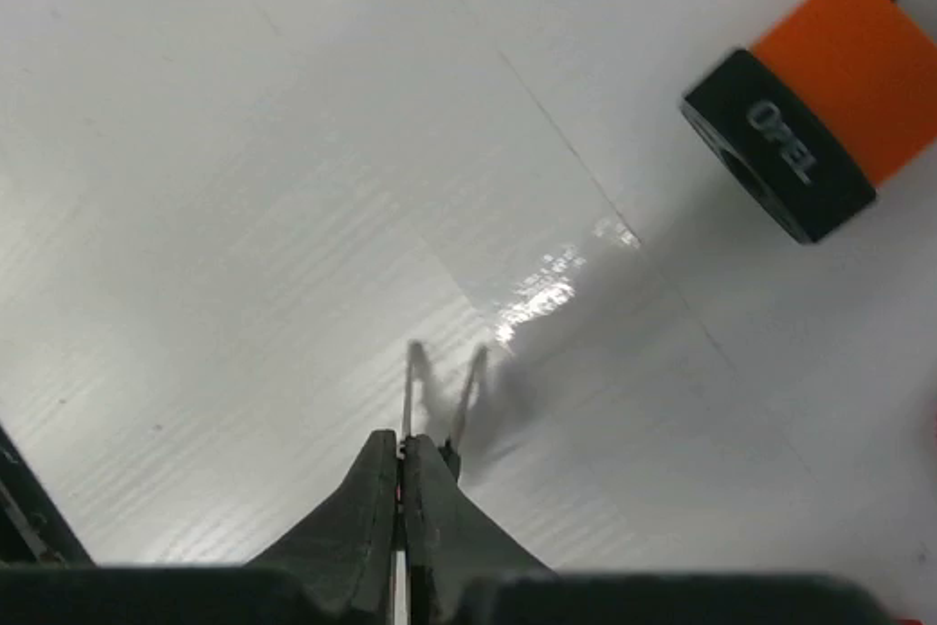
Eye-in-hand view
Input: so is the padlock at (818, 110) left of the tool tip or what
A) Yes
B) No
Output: B
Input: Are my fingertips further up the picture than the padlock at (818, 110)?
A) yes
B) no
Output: B
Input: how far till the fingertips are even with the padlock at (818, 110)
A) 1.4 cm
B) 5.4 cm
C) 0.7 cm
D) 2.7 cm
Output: B
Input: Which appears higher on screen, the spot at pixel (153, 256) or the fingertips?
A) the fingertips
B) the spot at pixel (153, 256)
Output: B
